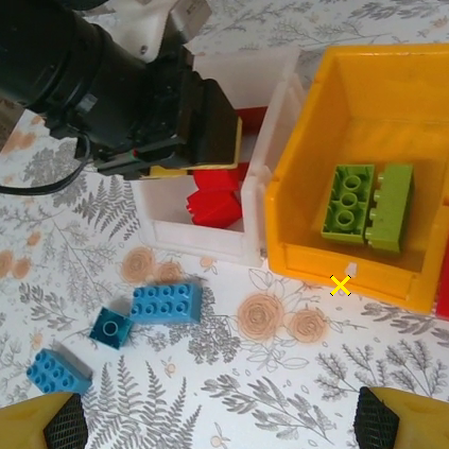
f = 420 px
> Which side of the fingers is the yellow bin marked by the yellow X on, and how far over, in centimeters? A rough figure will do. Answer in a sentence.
The left/right gap between the gripper fingers and the yellow bin marked by the yellow X measures 9 centimetres right.
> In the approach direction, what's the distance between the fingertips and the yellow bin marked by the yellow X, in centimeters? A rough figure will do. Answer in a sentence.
For the fingertips to be even with the yellow bin marked by the yellow X, the arm must advance 19 centimetres.
